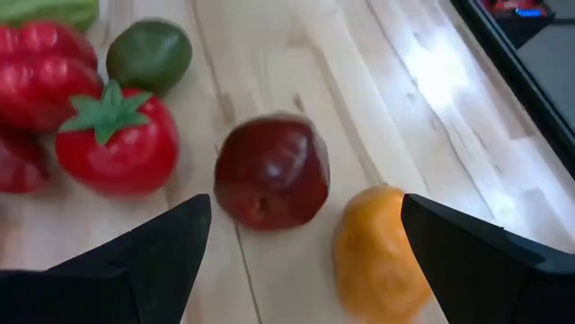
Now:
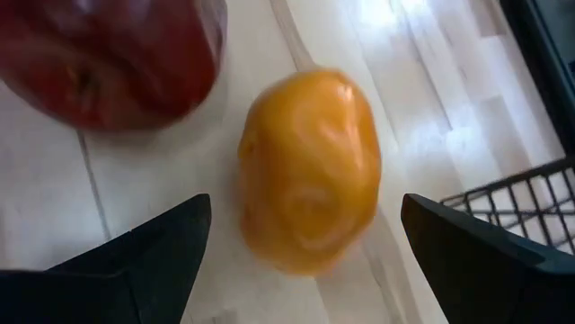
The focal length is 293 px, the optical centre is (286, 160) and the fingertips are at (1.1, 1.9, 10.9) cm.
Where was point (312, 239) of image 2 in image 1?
[393, 304]
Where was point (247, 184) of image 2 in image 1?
[346, 264]
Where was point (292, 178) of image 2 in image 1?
[379, 261]
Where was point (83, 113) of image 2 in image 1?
[256, 221]
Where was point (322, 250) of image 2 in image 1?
[400, 312]
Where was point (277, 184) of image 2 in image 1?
[370, 264]
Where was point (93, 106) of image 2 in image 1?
[264, 218]
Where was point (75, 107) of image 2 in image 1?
[252, 218]
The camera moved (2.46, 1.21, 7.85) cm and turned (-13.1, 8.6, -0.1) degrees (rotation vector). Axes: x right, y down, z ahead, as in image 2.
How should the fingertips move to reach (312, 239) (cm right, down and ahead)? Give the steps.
Match in image 1: (393, 304)
Lens distortion: small, but the point shifts too little to triangulate reliably
Depth ≈ 10.4 cm
Right of the camera = (x - centre x) * depth / focal length = (312 - 286) * 10.4 / 293 = 0.9 cm
Down from the camera = (y - centre y) * depth / focal length = (239 - 160) * 10.4 / 293 = 2.8 cm
From the fingertips = (right, down, depth) - fingertips = (0.9, 2.8, 10.4) - (1.1, 1.9, 10.9) = (-0.2, 0.9, -0.5) cm
Between the fingers? yes
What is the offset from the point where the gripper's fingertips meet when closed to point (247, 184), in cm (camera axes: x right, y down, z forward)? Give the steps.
Match in image 1: (346, 264)
Lens distortion: small
With the camera's turn undone = (346, 264) rotated by (13.1, -8.6, 0.1) degrees = (299, 192)
Shift in x = 299 - 247 = 52 px
Pixels from centre = 299 - 286 = 13 px
Depth = (focal length * move right - pixels from centre * move ahead) / shift = (293 * 2.46 - 13 * 7.85) / 52 = (720.78 - 102.05) / 52 = 618.73 / 52 = 11.9 cm
Right of the camera = (x - centre x) * depth / focal length = (247 - 286) * 11.9 / 293 = -1.6 cm
Down from the camera = (y - centre y) * depth / focal length = (184 - 160) * 11.9 / 293 = 1.0 cm
From the fingertips = (right, down, depth) - fingertips = (-1.6, 1.0, 11.9) - (1.1, 1.9, 10.9) = (-2.7, -0.9, 1.0) cm
Between the fingers? maybe
